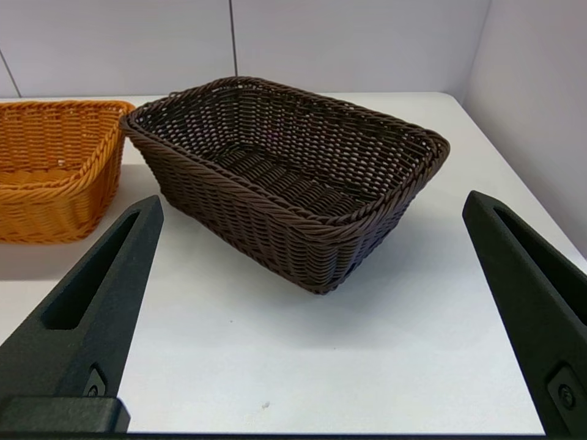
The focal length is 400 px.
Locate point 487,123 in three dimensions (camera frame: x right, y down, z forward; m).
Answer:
(0.314, -0.158, 0.655)

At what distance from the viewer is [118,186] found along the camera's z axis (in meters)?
0.476

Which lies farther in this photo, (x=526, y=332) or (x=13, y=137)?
(x=13, y=137)

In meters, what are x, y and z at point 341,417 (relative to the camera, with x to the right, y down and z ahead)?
(0.031, 0.129, 0.258)

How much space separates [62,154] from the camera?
1.627 ft

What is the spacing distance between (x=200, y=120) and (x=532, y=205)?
395 mm

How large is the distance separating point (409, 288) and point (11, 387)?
0.322 m

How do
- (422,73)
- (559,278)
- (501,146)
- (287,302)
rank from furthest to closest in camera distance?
1. (422,73)
2. (501,146)
3. (287,302)
4. (559,278)

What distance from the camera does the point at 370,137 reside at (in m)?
0.417

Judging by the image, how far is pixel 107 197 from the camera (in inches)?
16.95

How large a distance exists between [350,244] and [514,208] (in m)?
0.251

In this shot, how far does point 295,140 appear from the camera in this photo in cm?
48.1

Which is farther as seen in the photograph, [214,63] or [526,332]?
[214,63]

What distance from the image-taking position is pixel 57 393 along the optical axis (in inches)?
2.48

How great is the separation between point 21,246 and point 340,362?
0.337m

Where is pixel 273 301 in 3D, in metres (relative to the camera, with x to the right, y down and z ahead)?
(-0.017, 0.069, 0.335)

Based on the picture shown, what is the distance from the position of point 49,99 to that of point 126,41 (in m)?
0.198

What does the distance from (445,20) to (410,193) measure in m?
0.483

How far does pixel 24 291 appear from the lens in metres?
0.342

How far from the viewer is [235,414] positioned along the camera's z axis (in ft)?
0.846

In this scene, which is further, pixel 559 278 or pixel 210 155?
pixel 210 155

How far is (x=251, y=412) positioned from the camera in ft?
0.849

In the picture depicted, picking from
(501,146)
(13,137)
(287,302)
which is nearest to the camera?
(287,302)
